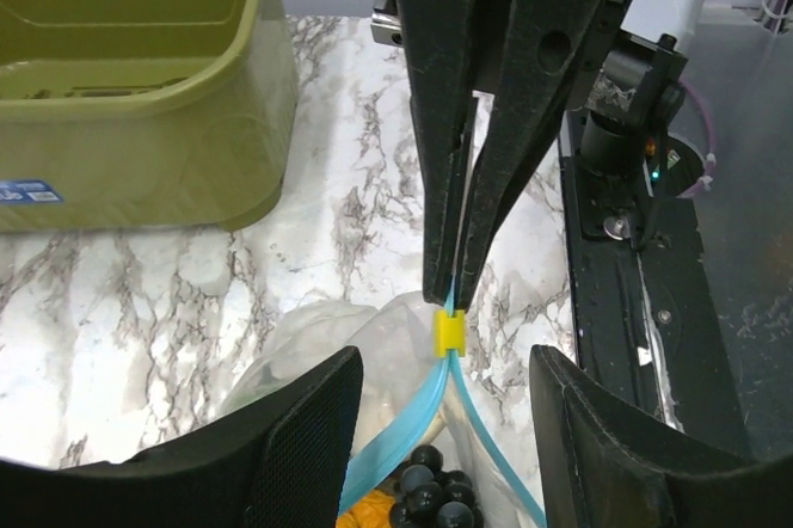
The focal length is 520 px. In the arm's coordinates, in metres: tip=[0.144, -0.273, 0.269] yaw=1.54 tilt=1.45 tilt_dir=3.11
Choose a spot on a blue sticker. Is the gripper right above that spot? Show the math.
Blue sticker: at (24, 191)
Where the gripper would land: (445, 364)
Offset right in the picture ≈ -0.343 m
Offset up in the picture ≈ 0.224 m
Picture right, in the arm's axes = (cos(yaw), sin(yaw)) = (cos(1.54), sin(1.54)) = (0.031, 1.000)
Picture up, in the arm's axes = (-sin(yaw), cos(yaw)) = (-1.000, 0.031)
Move = offset right × picture right + offset up × picture up = -0.343 × (0.031, 1.000) + 0.224 × (-1.000, 0.031) = (-0.235, -0.336) m
Target = tip + move = (0.144, -0.273) + (-0.235, -0.336) = (-0.091, -0.609) m
Distance to move = √((-0.235)² + (-0.336)²) = 0.410 m
Lined up (within 0.02 m)? 0.410 ≥ 0.02, so no
